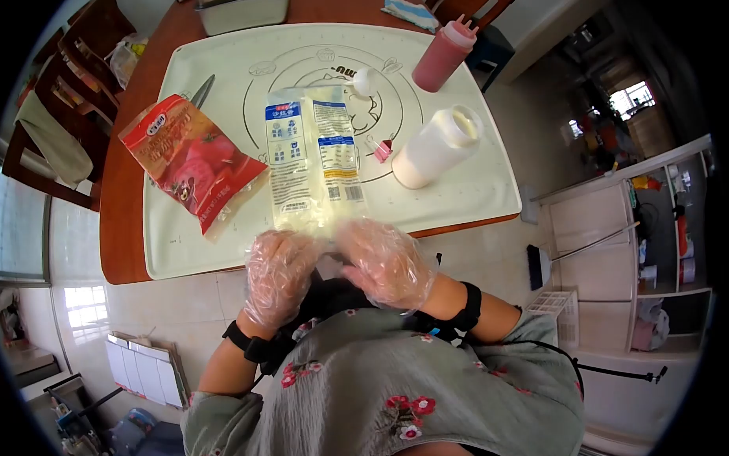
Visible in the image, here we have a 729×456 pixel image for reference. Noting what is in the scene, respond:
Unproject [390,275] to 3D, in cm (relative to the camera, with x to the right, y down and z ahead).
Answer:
(3.0, 5.4, 27.0)

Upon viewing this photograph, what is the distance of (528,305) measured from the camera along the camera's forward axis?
1405 mm

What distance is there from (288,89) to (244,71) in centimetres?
10.5

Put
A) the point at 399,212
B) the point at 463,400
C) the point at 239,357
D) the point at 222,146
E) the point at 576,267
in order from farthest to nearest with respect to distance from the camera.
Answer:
1. the point at 576,267
2. the point at 399,212
3. the point at 222,146
4. the point at 239,357
5. the point at 463,400

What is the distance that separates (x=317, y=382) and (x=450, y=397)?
129 millimetres

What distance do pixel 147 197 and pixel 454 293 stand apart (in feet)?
1.559

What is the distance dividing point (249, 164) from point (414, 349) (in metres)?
0.306

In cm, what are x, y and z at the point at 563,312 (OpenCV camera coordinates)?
(151.8, 62.4, 128.0)

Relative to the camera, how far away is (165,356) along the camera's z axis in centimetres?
71.3

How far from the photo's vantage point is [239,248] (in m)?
0.296

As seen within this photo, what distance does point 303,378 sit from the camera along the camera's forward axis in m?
0.213

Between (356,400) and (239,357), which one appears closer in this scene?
(356,400)

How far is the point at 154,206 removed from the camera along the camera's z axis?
0.267 metres

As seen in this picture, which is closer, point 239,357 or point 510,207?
point 239,357

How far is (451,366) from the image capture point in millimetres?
216

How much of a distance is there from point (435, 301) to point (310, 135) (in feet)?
0.954

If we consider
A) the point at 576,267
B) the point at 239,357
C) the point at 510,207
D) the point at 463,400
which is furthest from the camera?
the point at 576,267

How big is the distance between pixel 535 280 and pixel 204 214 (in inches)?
72.77

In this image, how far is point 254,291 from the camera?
0.273 metres

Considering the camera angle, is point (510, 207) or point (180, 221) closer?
point (180, 221)

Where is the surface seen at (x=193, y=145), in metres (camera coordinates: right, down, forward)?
(-0.239, -0.118, 0.265)

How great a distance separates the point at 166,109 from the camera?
0.267m

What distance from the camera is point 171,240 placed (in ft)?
0.882
